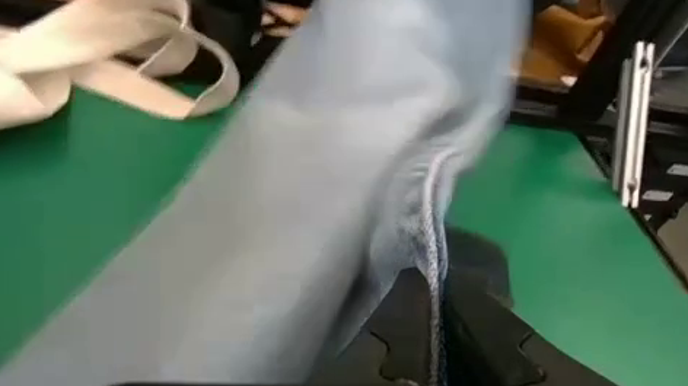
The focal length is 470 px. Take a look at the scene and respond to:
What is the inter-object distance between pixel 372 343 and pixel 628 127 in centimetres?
44.8

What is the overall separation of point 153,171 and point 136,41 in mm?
116

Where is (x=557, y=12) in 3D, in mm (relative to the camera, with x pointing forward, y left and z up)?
(1090, -503, 425)

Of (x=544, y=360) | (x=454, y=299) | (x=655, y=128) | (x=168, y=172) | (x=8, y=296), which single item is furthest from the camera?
(x=655, y=128)

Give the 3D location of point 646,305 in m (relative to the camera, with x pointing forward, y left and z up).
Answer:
(0.337, -0.229, -0.085)

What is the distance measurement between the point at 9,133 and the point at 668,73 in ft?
6.575

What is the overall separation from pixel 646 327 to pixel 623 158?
0.174m

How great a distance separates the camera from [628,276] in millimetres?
356

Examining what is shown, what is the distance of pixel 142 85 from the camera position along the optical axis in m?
0.365

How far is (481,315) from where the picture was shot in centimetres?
7.8

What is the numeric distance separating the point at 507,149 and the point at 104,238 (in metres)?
0.343

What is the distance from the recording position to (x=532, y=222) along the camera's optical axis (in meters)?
0.374

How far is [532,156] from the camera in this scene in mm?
444

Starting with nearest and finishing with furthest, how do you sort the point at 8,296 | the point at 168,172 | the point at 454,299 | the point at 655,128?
the point at 454,299 < the point at 8,296 < the point at 168,172 < the point at 655,128

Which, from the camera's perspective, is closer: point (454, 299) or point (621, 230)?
point (454, 299)

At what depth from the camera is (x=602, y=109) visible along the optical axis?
476 mm

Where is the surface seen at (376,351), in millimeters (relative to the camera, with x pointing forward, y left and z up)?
(66, -5, -23)

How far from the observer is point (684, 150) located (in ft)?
1.724

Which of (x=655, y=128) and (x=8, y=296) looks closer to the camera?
(x=8, y=296)

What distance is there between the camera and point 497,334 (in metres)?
0.071

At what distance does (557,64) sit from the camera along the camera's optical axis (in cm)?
112.6

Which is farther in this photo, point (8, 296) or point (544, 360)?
point (8, 296)

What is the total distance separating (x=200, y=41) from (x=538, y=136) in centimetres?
33.1
